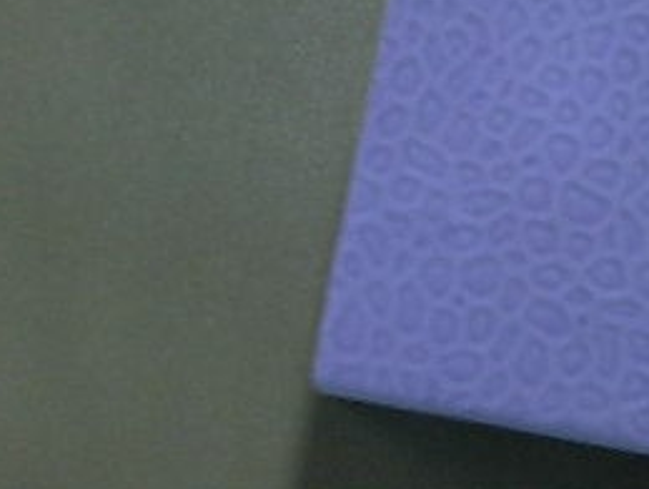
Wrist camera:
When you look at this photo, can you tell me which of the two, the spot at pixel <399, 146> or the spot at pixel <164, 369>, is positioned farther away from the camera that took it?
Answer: the spot at pixel <164, 369>
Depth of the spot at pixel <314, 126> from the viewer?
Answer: Maybe 18.1 centimeters.
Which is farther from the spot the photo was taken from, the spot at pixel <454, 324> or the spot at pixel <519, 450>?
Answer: The spot at pixel <519, 450> is the more distant one.
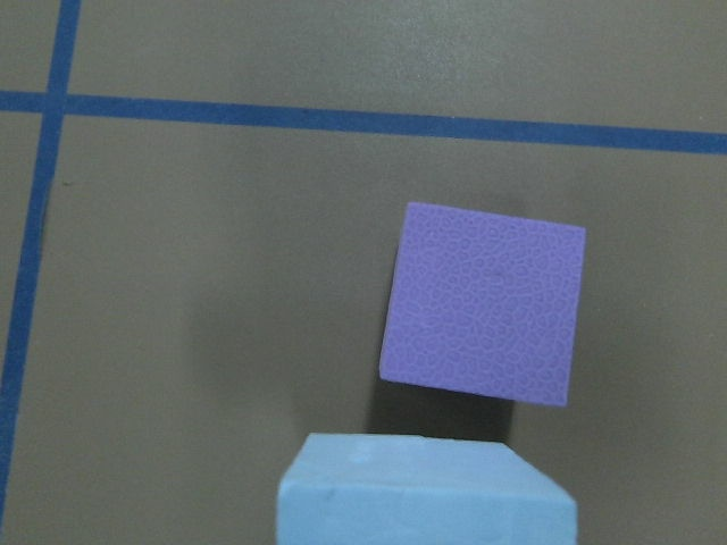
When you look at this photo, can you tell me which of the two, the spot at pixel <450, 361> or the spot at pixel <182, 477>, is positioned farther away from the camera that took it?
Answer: the spot at pixel <182, 477>
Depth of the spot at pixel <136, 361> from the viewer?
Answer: Maybe 23.2 centimeters.
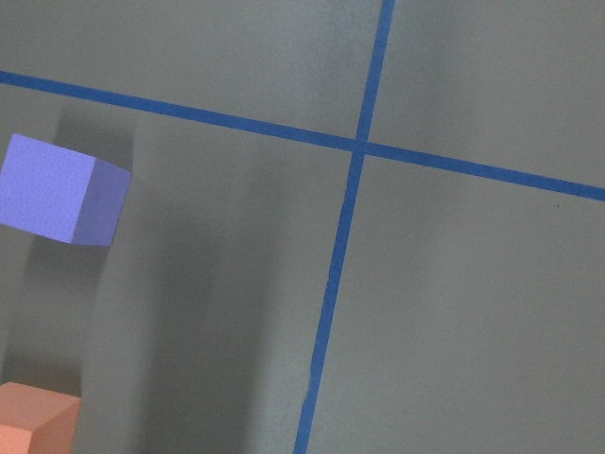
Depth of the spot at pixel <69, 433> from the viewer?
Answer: Maybe 33.6 centimeters.
